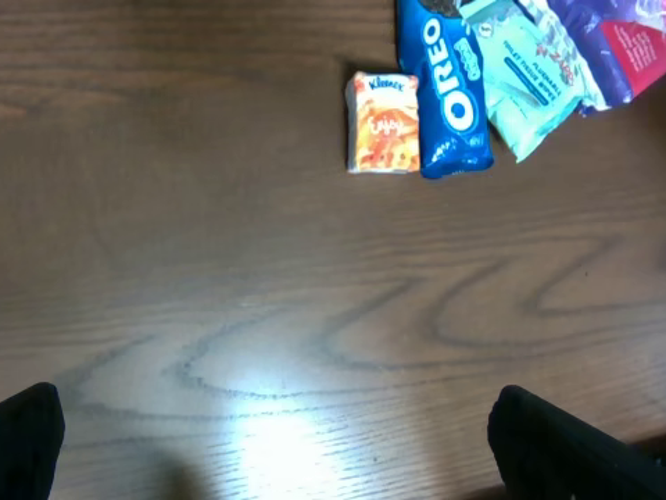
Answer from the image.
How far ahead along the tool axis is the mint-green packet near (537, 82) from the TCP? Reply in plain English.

29.8 centimetres forward.

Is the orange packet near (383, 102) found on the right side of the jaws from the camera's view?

yes

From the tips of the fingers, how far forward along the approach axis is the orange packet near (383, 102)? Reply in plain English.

That'd be 28.0 centimetres.

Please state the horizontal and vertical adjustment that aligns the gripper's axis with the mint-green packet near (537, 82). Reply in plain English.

Move the gripper 20.4 centimetres to the right and 3.7 centimetres up.

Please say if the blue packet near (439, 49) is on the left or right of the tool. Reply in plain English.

Looks like right.

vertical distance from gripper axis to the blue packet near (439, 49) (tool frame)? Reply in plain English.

Offset is 6.0 centimetres up.

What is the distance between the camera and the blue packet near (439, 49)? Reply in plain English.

33.9 centimetres or so.

